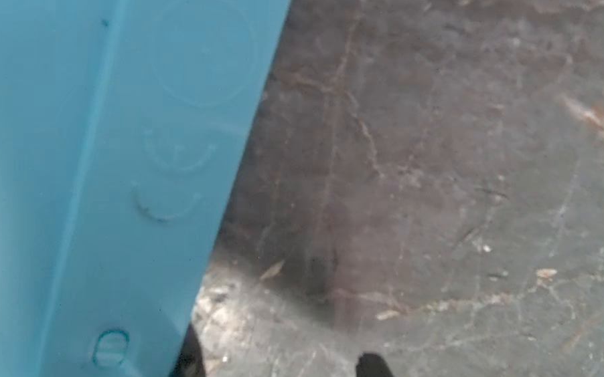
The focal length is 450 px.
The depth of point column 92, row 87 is 6.8 centimeters.
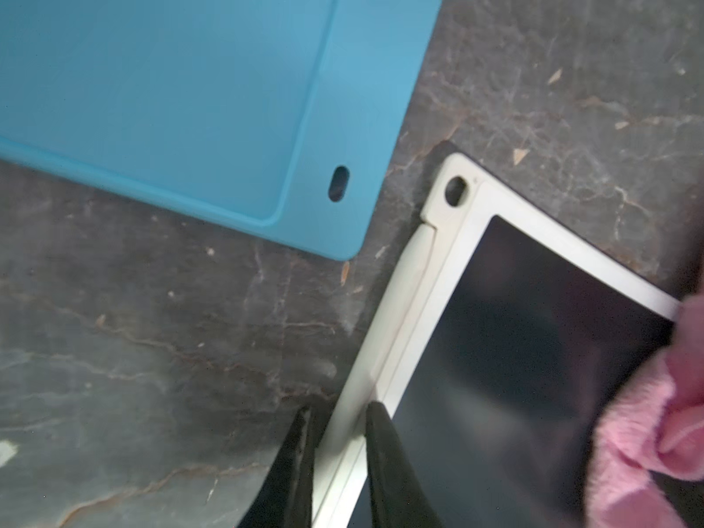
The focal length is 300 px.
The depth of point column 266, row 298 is 7.8 centimeters.
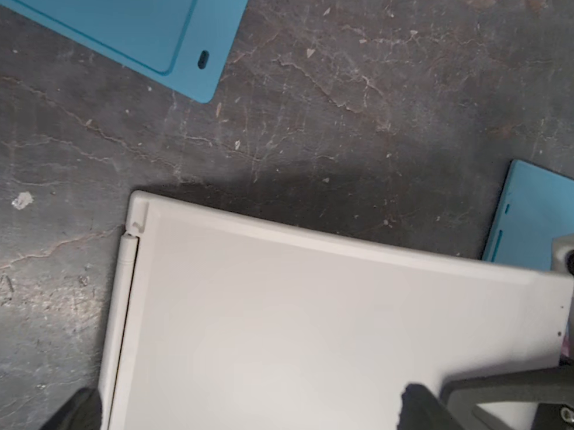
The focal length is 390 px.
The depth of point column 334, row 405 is 20.9 centimeters.
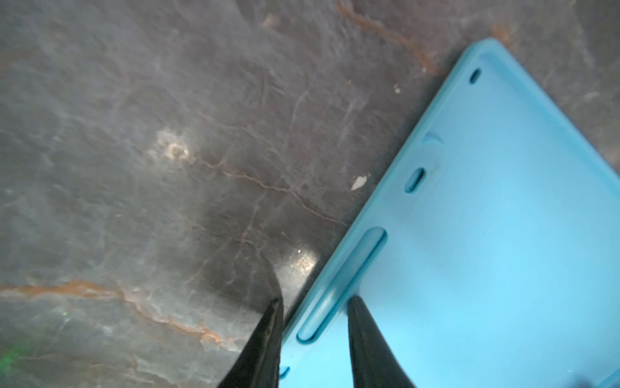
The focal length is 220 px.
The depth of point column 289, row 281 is 8.9 centimeters.
